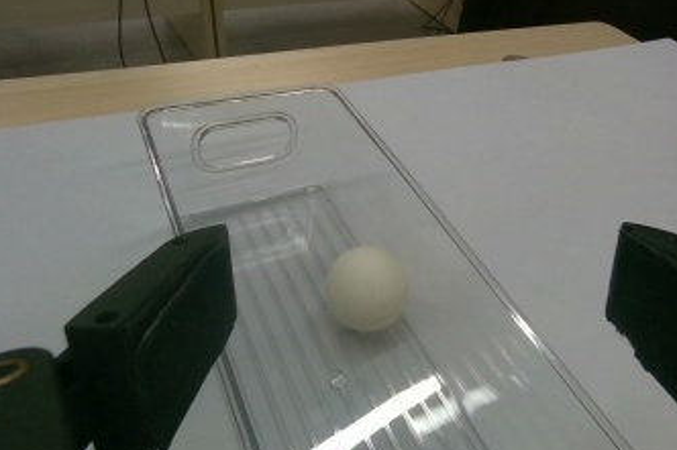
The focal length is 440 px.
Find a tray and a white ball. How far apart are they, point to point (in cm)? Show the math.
Tray: at (445, 387), depth: about 21.1 cm
White ball: at (366, 282), depth: about 19.8 cm
Offset across the image: about 6.5 cm
Depth offset = 21.1 - 19.8 = 1.3 cm
Straight-line distance = sqrt(offset across the image^2 + depth offset^2) = sqrt(6.5^2 + 1.3^2) = 6.6 cm
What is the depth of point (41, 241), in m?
0.229
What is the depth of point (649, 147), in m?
0.394
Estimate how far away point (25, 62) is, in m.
1.253
